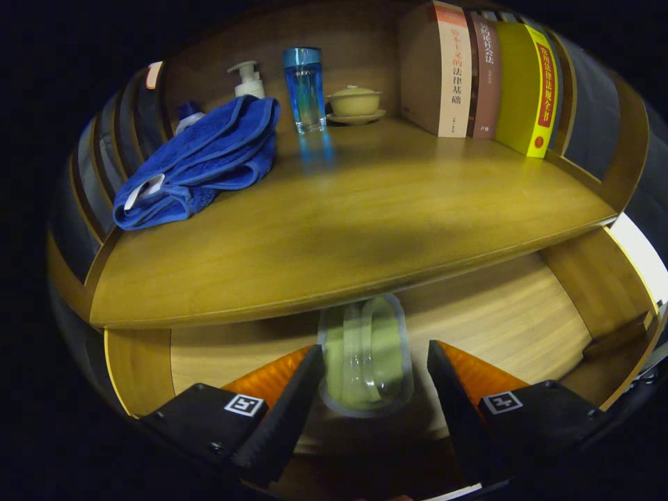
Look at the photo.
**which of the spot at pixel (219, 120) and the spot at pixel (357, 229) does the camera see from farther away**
The spot at pixel (219, 120)

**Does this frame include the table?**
Yes

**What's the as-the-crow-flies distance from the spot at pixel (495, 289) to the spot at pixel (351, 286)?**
~0.186 metres

